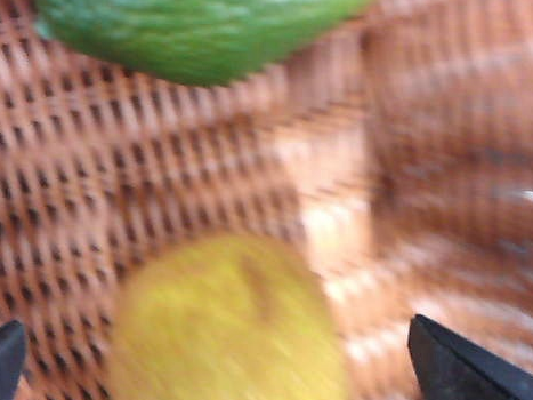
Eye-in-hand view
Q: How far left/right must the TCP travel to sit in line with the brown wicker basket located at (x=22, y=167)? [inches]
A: 2.2 inches to the left
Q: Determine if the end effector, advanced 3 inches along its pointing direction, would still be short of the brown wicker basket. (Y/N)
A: N
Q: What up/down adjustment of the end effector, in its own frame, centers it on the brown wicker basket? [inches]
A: 1.2 inches up
